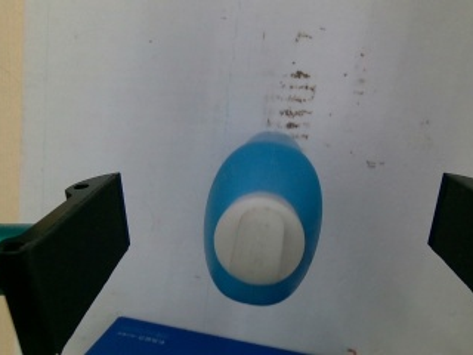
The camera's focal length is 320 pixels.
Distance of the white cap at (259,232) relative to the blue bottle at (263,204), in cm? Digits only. 1.1
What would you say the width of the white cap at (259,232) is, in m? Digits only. 0.035
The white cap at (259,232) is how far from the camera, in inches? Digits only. 4.9
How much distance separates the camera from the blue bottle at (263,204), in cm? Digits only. 12.2
